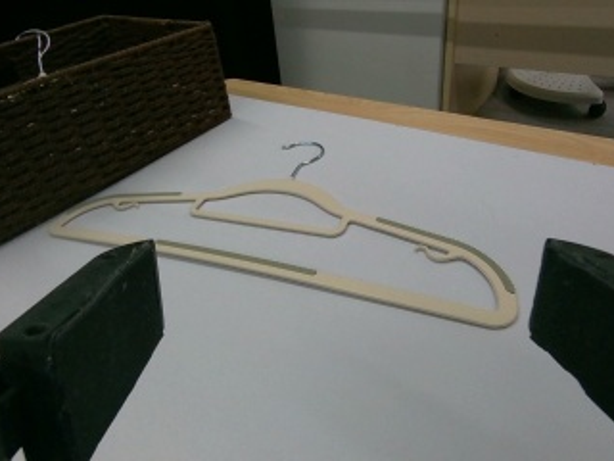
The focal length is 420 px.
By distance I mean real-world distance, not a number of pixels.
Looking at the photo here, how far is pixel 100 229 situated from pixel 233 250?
0.145m

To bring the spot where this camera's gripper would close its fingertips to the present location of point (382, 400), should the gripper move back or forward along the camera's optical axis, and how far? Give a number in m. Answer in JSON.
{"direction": "forward", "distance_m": 0.115}

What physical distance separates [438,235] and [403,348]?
0.359ft

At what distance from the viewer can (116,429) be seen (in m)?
0.234

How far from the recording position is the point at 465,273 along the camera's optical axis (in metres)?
0.292

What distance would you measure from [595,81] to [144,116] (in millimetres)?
2054

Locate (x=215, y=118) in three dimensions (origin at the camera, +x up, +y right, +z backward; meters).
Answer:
(0.146, -0.118, -0.542)

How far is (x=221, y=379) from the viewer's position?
0.823 ft

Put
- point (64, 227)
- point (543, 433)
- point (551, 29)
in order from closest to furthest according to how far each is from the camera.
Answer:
point (543, 433) < point (64, 227) < point (551, 29)

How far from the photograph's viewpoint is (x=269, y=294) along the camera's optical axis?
0.985 feet

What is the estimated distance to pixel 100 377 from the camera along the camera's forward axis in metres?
0.070

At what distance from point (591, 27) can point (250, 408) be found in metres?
1.428

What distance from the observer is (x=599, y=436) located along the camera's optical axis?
0.652 feet

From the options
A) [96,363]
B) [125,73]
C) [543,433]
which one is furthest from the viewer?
[125,73]

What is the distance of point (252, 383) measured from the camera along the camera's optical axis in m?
0.246

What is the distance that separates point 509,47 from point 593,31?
0.227 metres

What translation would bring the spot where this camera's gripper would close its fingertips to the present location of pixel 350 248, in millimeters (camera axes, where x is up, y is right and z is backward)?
(-8, 25, -216)

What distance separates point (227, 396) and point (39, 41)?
0.589 metres

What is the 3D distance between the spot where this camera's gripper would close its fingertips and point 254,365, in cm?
16.7

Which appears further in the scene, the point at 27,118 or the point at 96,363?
the point at 27,118

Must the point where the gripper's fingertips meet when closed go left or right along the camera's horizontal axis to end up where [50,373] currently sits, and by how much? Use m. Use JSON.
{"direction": "left", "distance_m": 0.045}

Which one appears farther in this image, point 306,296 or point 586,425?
point 306,296

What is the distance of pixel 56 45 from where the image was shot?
1.954 feet

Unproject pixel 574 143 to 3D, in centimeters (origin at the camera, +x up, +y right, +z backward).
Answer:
(9.3, 28.5, -44.0)

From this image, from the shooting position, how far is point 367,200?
376 mm

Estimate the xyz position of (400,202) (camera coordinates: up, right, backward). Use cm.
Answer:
(2.4, 8.2, -36.6)

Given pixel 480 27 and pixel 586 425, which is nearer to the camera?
pixel 586 425
